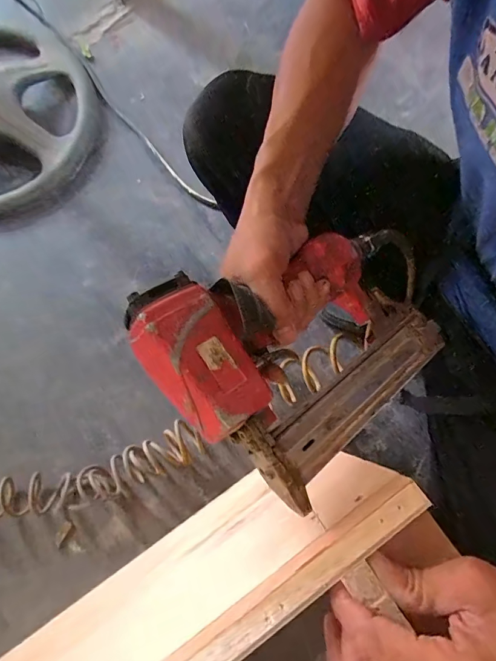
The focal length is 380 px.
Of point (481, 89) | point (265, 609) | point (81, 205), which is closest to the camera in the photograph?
point (265, 609)

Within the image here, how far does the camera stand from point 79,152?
30.79 inches

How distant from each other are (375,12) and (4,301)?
78.1 centimetres

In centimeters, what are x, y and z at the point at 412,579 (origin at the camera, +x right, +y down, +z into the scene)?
(9.4, 14.1, 21.6)

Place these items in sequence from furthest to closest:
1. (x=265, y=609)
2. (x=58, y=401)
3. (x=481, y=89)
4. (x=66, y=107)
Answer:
(x=66, y=107), (x=58, y=401), (x=481, y=89), (x=265, y=609)

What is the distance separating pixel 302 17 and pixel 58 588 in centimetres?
85.9

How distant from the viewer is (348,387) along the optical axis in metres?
0.282

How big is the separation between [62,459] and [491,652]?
681 mm

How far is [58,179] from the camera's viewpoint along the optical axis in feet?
2.566

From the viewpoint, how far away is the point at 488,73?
0.769 ft

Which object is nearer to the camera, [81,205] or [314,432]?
[314,432]

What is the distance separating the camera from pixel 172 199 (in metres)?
0.799

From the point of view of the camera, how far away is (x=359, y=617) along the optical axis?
20.2 cm

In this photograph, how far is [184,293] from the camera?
0.246 metres

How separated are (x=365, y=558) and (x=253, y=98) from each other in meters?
0.416

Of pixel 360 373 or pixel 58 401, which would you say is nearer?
pixel 360 373

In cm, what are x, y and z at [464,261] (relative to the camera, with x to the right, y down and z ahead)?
(22.9, -7.3, 40.3)

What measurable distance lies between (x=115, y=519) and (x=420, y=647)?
1.922 feet

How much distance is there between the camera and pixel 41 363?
26.97 inches

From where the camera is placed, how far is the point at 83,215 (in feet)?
2.494

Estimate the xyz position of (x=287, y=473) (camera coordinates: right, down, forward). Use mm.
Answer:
(24, 89, 234)

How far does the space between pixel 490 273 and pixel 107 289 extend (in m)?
0.632
